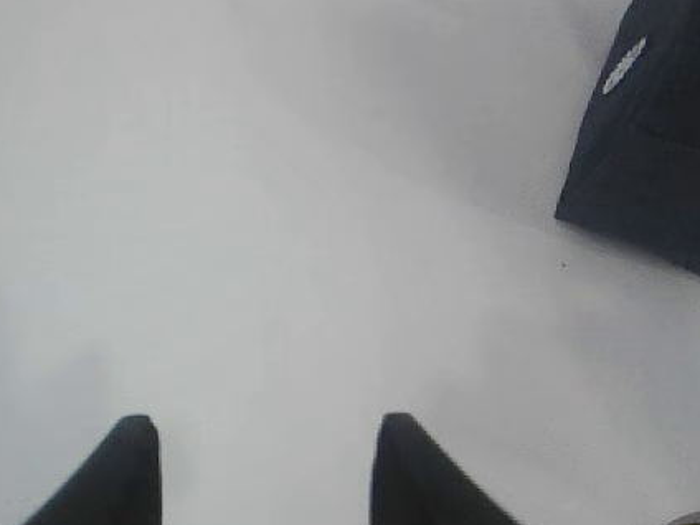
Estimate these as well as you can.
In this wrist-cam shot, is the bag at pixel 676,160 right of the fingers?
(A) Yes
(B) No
(A)
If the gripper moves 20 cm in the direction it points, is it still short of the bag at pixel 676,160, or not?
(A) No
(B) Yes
(B)
